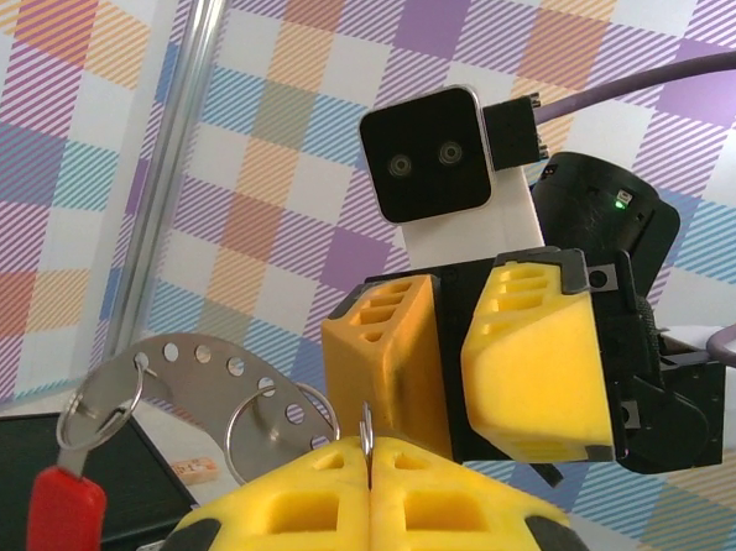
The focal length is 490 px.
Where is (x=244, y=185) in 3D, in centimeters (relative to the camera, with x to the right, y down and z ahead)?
(-19.2, -13.9, 75.5)

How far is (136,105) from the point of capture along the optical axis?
69.7cm

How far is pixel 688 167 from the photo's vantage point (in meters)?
0.600

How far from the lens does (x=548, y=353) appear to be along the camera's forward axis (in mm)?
98

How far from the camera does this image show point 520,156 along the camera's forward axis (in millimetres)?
168

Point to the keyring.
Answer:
(369, 430)

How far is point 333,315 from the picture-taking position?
136 millimetres

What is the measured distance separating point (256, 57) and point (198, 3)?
112 millimetres

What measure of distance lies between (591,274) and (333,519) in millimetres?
129

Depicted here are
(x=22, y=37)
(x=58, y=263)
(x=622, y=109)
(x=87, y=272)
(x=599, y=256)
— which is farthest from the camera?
(x=87, y=272)

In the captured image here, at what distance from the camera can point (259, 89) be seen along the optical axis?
2.428 feet

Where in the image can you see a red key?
[63,523]

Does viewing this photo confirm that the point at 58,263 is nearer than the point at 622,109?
No

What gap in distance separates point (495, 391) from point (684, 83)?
0.673 m

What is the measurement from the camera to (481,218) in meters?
0.177

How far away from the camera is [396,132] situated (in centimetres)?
16.5

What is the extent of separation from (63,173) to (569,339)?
692 millimetres

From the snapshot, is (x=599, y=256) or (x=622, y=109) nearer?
(x=599, y=256)

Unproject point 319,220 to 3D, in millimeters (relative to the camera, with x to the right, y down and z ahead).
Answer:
(-72, -82, 727)
